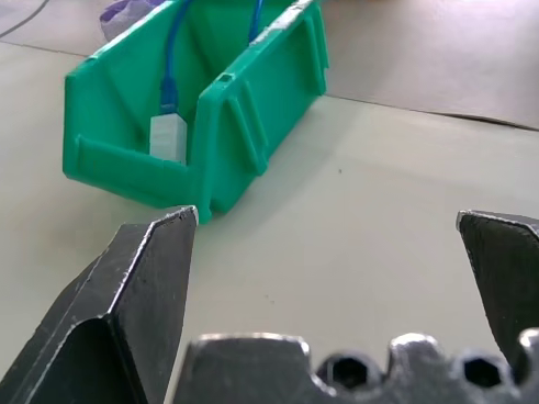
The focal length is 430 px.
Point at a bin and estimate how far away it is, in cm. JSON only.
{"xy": [246, 92], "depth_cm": 23.6}
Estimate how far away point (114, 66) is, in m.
0.288
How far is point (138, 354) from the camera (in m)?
0.065
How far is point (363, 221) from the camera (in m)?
0.247
